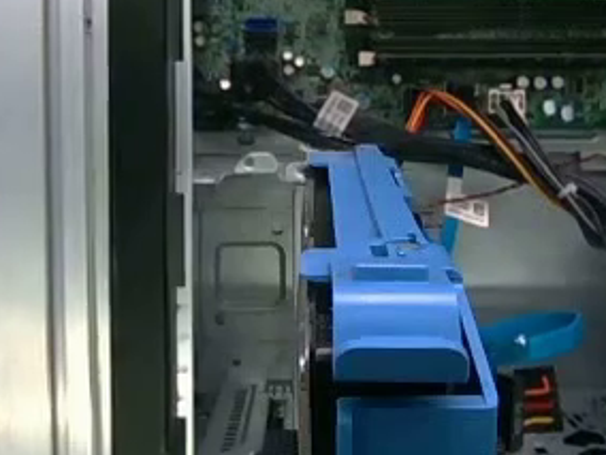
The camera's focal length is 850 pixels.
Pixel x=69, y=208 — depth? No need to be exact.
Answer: I'd say 46 centimeters.
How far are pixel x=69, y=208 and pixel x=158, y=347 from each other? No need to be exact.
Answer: Roughly 20 centimeters.
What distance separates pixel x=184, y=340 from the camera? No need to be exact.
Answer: 29 centimeters, roughly.
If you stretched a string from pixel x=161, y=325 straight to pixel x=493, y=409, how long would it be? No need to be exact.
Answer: Approximately 19 centimeters.
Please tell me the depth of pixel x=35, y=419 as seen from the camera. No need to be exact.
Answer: 47 centimeters.
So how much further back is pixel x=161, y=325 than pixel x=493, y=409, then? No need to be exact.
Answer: Pixel x=161, y=325 sits 18 centimeters further back.
